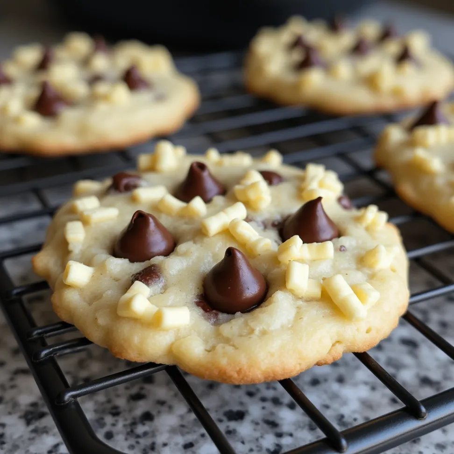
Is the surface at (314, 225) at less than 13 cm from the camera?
no

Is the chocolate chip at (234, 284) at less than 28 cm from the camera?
yes

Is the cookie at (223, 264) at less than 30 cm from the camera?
yes

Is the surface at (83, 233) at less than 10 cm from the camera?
no

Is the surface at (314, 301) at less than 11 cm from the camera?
no

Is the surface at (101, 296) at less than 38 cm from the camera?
yes

